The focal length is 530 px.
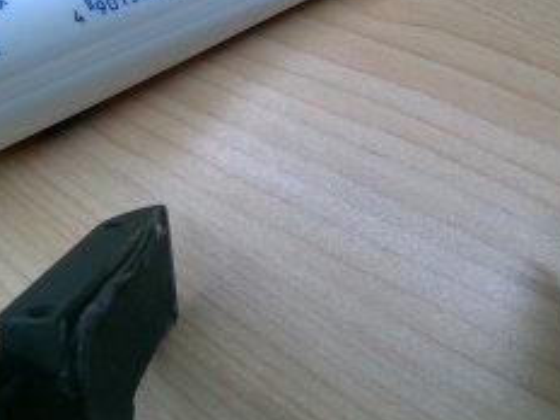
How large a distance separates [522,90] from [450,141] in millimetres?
25

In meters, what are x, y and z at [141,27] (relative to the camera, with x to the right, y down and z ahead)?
(-0.029, -0.038, 0.113)

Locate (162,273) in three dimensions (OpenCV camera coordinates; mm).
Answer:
(-18, 10, 86)

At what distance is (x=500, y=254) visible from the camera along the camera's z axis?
106mm

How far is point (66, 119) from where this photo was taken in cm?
13.0

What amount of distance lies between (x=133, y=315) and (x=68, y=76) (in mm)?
59

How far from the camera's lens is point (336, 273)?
10.7 centimetres

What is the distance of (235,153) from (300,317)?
0.135ft

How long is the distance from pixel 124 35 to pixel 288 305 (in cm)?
6.5

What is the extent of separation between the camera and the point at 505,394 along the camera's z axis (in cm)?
9.4

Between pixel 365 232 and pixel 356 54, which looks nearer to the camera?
pixel 365 232

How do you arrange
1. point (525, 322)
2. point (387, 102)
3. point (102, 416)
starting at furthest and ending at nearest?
point (387, 102) > point (525, 322) > point (102, 416)

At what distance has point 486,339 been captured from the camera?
0.324ft

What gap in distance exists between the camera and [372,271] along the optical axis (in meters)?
0.107

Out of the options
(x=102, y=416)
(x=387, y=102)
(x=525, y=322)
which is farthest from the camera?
(x=387, y=102)

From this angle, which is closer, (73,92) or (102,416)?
(102,416)

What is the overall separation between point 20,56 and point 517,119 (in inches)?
4.22

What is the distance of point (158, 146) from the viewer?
125mm

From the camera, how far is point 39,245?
0.116 metres

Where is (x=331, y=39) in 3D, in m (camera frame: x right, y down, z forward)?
(0.014, -0.045, 0.136)

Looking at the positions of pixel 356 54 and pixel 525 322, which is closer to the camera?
pixel 525 322

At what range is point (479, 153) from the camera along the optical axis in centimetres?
11.7

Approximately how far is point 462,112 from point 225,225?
62 millimetres
